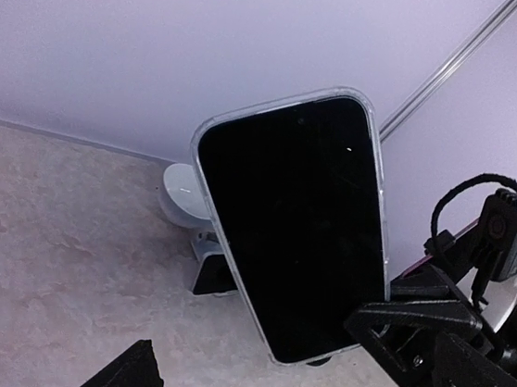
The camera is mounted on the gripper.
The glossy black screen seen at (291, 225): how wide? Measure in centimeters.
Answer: About 7.5 cm.
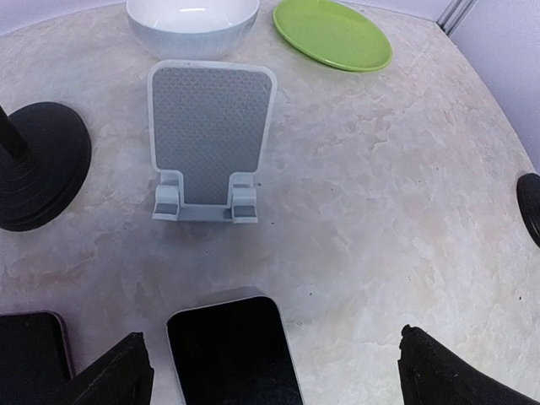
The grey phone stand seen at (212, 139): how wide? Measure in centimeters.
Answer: About 6.5 cm.
